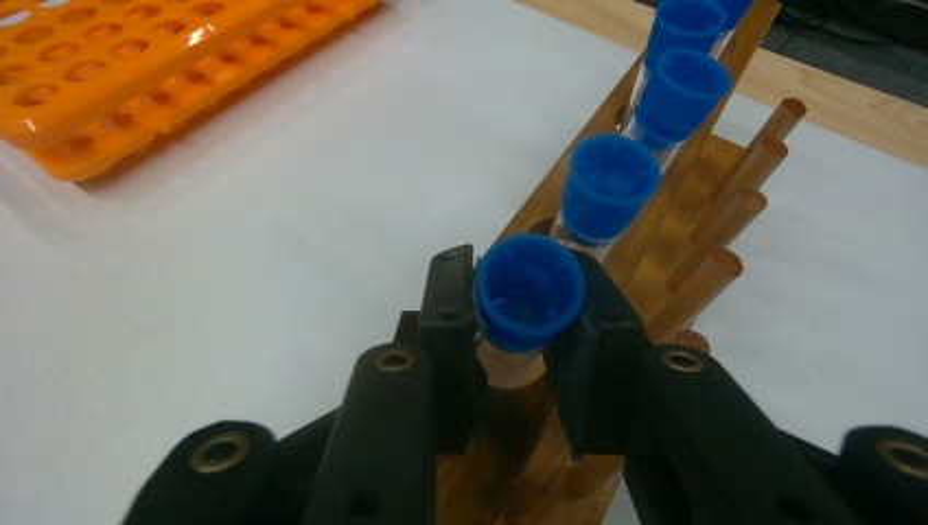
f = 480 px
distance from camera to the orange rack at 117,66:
22 cm
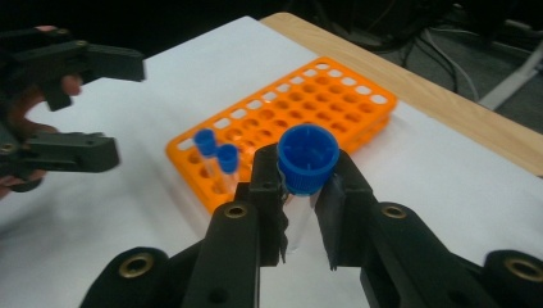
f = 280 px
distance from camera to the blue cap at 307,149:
9 cm
